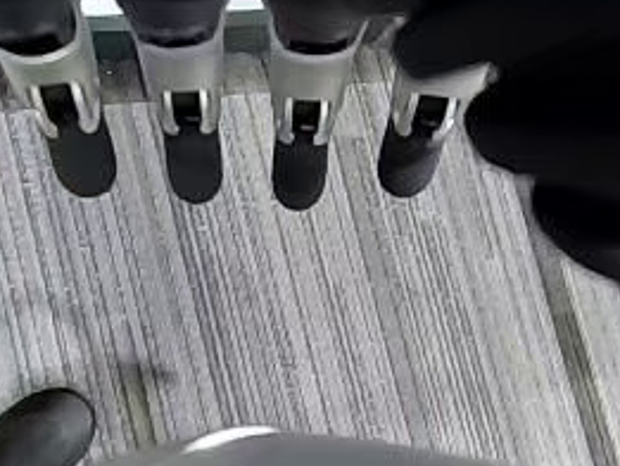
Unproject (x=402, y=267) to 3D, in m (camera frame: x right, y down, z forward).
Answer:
(0.089, 0.034, 0.723)

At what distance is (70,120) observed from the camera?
153 mm

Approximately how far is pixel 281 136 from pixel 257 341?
1.627 feet

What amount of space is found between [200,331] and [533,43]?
576 mm

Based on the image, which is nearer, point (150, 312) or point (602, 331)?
point (150, 312)

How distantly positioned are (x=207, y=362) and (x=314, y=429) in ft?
0.371

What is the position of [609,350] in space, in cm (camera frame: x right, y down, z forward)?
(31.8, 12.6, 78.5)

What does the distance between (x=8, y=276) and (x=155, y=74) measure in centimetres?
48.6

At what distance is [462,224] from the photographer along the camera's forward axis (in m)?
0.763

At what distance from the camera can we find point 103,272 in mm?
618

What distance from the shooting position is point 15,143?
62.4 cm

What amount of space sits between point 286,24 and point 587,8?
0.059 m

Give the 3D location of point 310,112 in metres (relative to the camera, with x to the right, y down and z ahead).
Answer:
(0.000, -0.024, 0.156)

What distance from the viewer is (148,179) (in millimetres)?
656

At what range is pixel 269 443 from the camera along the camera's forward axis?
0.145 meters

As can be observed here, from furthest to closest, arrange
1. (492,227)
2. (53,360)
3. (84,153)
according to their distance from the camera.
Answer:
(492,227), (53,360), (84,153)

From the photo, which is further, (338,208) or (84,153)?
(338,208)

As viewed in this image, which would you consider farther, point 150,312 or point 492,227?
point 492,227

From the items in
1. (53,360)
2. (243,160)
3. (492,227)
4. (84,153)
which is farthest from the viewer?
(492,227)

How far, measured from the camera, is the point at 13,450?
50.8 cm

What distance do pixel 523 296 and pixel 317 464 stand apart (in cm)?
67.4

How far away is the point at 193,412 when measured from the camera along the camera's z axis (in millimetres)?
608

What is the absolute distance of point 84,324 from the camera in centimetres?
59.9
